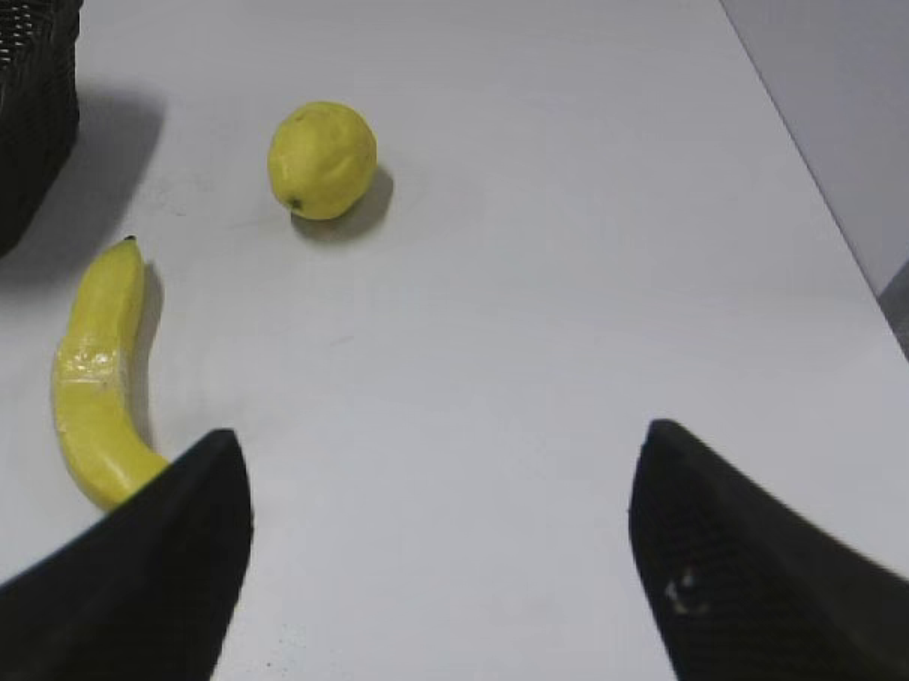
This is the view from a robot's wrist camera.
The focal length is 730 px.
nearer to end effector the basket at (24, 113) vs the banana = The banana
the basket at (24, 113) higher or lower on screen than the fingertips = Higher
